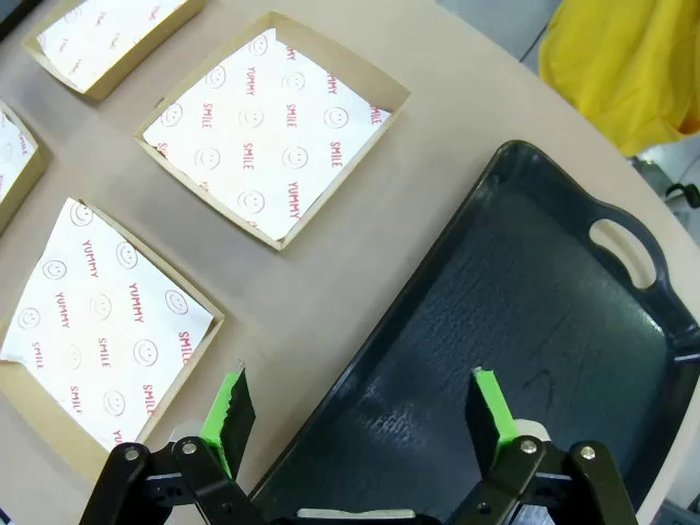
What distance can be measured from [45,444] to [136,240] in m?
0.17

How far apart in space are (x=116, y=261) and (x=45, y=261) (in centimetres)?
5.1

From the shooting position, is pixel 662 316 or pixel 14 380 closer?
pixel 14 380

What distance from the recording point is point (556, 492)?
3.23 inches

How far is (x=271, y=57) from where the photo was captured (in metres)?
0.28

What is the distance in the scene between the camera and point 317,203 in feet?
0.84

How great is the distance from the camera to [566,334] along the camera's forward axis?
0.27 metres

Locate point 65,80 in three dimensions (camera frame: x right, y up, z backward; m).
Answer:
(-0.240, 0.160, -0.244)

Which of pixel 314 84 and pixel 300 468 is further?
pixel 314 84

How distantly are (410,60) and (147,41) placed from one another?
215 millimetres

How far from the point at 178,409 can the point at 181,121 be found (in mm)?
197

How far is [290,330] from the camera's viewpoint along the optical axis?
0.814 ft

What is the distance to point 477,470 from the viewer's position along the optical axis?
24.2 cm

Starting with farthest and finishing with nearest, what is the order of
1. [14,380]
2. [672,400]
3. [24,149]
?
[672,400], [24,149], [14,380]

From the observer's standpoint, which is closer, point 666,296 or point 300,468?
point 300,468

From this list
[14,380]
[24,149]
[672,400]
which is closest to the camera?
[14,380]

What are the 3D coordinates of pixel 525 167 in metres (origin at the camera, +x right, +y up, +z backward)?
(0.132, 0.078, -0.274)

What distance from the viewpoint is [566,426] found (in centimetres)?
25.6

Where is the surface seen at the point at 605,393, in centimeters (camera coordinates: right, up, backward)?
(20.6, -9.9, -26.5)

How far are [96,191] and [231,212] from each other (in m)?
0.11

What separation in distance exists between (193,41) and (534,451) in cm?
35.0

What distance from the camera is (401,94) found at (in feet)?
0.88

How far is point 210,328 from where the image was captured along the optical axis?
242 mm
